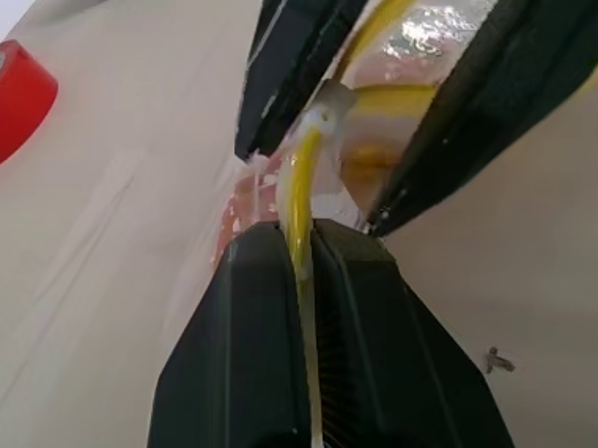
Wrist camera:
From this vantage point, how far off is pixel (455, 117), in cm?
I'd say 10.5 cm.
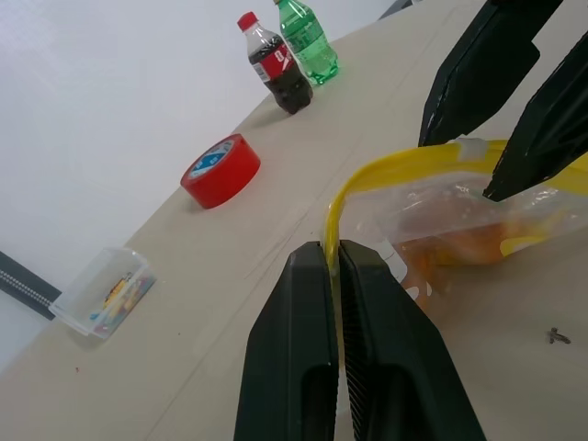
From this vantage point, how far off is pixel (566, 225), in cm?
I'd say 17.2 cm.
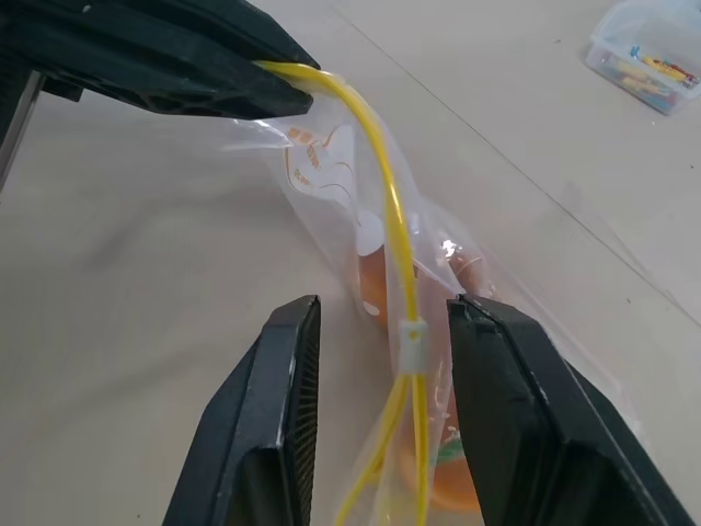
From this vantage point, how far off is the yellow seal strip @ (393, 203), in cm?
I'd say 9.8 cm.
